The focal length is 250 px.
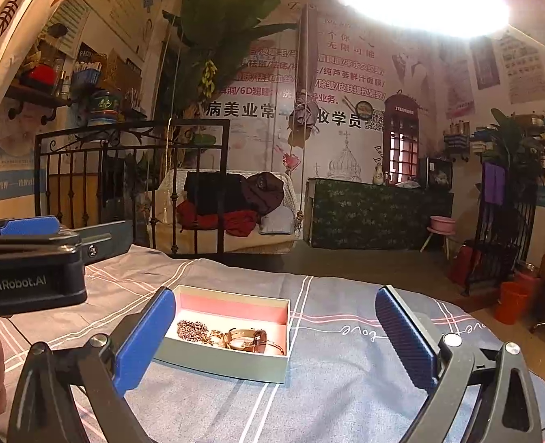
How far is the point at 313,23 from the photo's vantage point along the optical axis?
253.2 cm

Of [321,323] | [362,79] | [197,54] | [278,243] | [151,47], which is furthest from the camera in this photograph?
[362,79]

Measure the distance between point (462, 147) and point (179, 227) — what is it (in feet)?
10.486

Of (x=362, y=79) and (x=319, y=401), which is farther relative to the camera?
(x=362, y=79)

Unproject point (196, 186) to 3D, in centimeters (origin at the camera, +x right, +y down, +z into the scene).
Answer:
(-58.7, -26.6, 186.4)

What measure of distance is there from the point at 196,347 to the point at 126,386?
0.235 metres

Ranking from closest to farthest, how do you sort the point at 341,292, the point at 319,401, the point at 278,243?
the point at 319,401, the point at 341,292, the point at 278,243

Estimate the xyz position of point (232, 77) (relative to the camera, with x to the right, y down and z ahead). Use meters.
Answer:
(-0.458, -1.630, 2.474)

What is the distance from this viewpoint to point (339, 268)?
2.115m

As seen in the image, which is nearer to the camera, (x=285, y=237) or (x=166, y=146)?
(x=166, y=146)

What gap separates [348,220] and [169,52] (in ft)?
9.123

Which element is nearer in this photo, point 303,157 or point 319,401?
point 319,401

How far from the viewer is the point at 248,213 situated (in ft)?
5.883

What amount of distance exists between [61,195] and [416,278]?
8.688 feet

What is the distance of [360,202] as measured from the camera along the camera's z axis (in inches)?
101.72

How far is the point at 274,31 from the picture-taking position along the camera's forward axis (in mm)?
1941

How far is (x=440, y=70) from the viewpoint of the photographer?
100.51 inches

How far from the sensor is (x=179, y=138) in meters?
2.316

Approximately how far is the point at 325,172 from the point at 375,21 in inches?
99.56

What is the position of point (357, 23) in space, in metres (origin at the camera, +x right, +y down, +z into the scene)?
(1.207, -2.802, 2.568)

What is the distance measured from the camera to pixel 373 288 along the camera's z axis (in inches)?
21.21

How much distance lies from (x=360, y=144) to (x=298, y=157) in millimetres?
825

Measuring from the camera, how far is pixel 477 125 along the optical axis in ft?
6.824
